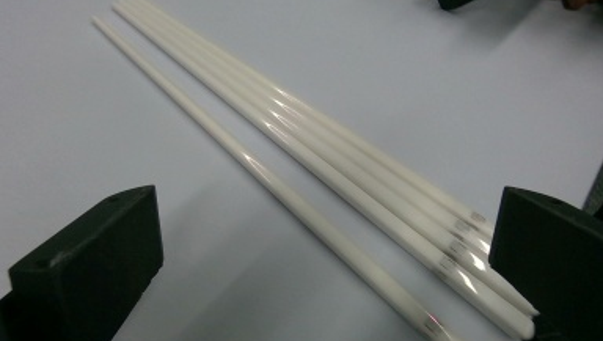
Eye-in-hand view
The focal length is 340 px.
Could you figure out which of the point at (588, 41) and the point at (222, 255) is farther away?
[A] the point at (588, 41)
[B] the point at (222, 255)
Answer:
[A]
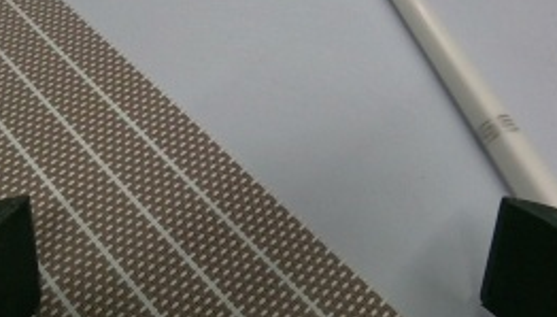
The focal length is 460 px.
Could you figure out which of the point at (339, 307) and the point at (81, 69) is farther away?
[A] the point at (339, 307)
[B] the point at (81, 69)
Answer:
[B]
